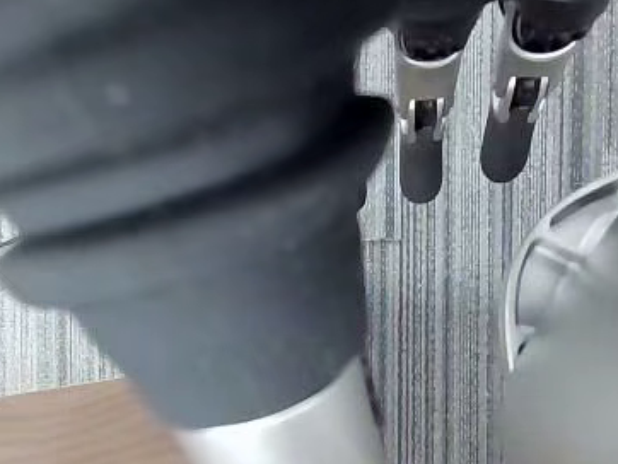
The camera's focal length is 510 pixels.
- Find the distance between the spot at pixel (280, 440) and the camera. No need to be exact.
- 6 cm.
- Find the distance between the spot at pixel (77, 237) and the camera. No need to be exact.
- 5 cm.
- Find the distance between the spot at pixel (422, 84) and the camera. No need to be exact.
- 16 cm.
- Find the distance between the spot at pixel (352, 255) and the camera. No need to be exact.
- 7 cm.
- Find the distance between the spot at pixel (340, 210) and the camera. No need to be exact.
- 6 cm.
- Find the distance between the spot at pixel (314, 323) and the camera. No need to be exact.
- 6 cm.
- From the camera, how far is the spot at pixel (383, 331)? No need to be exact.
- 60 cm.
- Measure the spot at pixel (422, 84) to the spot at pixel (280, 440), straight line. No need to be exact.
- 12 cm.
